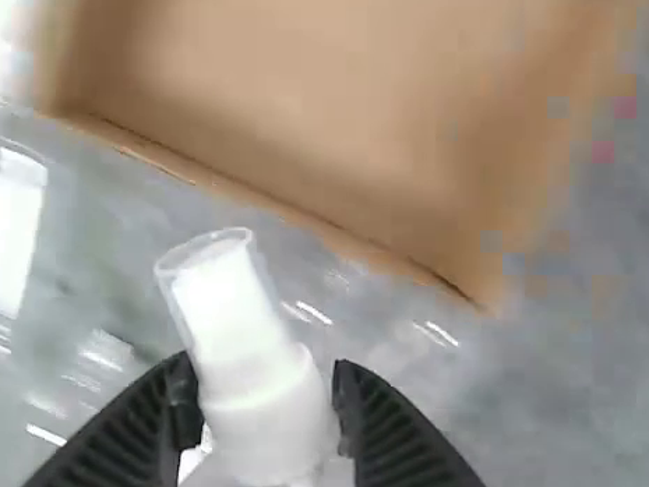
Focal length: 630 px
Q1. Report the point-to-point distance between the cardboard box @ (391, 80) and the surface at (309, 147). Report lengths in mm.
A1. 39 millimetres

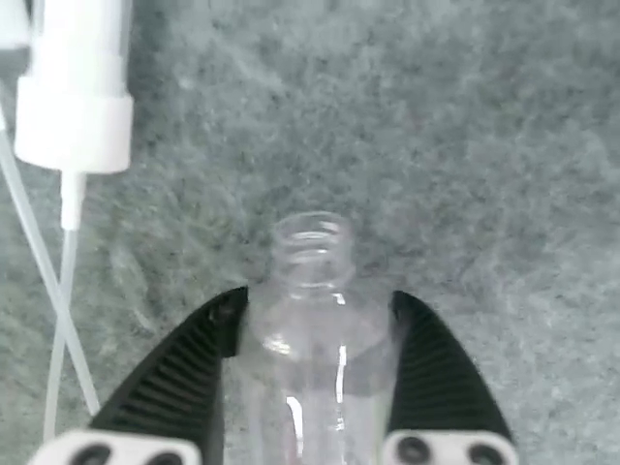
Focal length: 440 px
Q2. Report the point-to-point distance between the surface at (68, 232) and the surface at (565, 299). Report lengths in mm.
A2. 147 millimetres

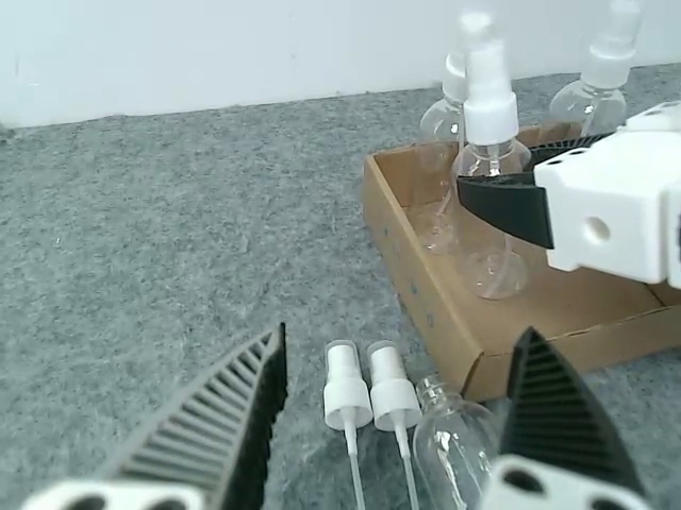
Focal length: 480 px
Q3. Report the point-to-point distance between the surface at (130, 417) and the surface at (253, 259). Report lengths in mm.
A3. 129 millimetres

